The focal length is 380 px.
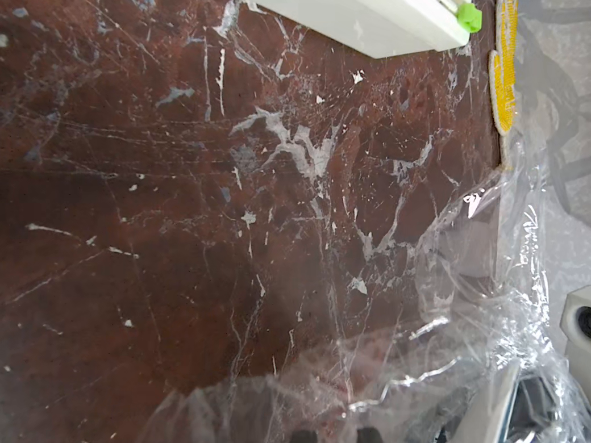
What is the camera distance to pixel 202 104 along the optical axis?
0.204 meters

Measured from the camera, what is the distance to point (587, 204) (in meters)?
0.570

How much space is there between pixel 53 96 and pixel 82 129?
0.56 inches

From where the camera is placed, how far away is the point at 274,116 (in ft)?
0.783

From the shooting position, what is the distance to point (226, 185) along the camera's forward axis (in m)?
0.218

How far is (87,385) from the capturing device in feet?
0.575

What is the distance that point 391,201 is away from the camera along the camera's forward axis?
349 mm

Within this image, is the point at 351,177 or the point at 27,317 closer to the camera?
the point at 27,317

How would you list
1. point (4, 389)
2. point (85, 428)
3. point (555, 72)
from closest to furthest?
1. point (4, 389)
2. point (85, 428)
3. point (555, 72)

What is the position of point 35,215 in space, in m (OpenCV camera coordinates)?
(-0.098, -0.002, 0.158)

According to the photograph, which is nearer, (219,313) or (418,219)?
(219,313)

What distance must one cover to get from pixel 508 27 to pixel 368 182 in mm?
393

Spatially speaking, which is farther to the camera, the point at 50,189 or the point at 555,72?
the point at 555,72

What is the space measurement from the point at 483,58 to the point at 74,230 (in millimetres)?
512

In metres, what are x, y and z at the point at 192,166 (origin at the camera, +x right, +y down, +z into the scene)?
(-0.051, -0.026, 0.203)

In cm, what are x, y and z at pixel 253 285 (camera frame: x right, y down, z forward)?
(-2.5, 3.7, 23.8)

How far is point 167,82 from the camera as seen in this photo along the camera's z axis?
191mm

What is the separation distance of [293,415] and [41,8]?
0.832ft

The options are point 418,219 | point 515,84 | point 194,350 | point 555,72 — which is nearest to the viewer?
point 194,350

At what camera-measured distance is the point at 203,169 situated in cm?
20.7

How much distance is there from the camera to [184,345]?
0.207m

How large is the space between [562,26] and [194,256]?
0.675m

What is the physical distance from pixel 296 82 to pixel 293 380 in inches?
7.50
